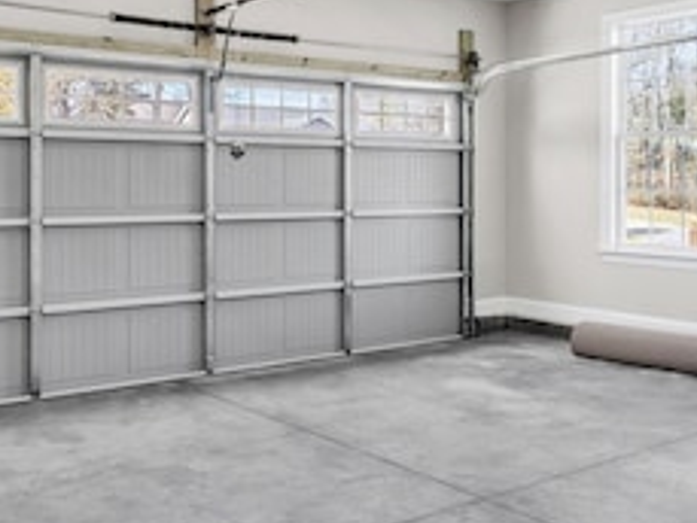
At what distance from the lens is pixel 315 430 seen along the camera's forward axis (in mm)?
5087

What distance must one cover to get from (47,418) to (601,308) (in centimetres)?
446

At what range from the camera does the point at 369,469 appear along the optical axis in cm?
436

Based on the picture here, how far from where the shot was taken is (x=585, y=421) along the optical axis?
523 centimetres

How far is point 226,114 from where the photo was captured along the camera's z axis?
21.5 feet

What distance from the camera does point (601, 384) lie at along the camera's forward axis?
6.15m

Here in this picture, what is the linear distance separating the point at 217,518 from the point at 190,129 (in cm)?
333

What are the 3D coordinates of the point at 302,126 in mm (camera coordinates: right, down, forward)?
(-350, -1058, 7000)

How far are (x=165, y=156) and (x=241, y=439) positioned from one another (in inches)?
88.6

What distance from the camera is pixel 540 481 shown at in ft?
13.7

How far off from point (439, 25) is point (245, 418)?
409 cm

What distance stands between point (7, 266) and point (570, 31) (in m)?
4.92

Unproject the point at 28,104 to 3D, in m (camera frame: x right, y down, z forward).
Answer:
(-1.99, -0.99, 5.67)

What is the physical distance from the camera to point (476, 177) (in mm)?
8140

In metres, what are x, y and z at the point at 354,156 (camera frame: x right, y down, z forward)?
(0.05, -0.86, 7.28)

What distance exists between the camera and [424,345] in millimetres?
7748

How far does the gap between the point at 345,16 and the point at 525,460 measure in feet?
13.4

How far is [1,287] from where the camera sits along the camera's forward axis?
5.68 metres
